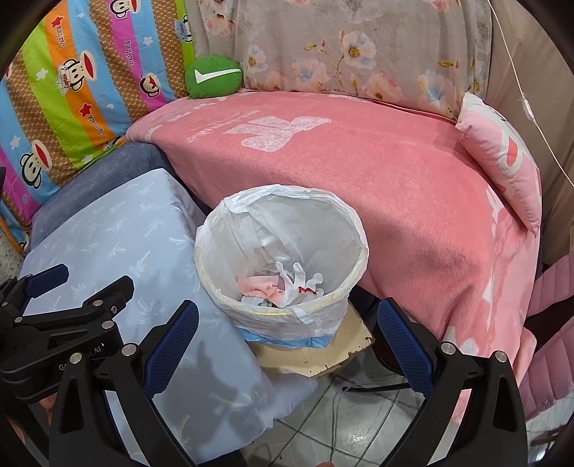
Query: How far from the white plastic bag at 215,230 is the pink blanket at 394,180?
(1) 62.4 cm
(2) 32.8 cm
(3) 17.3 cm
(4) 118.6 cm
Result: 2
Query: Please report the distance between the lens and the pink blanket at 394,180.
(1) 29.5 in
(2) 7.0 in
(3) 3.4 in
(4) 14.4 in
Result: 4
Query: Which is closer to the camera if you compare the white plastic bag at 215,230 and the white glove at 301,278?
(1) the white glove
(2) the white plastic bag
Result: 2
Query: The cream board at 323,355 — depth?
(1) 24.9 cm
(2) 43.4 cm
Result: 2
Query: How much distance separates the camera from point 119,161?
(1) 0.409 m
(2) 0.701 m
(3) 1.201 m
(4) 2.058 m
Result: 2
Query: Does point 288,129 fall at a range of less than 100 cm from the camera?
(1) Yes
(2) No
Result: 1
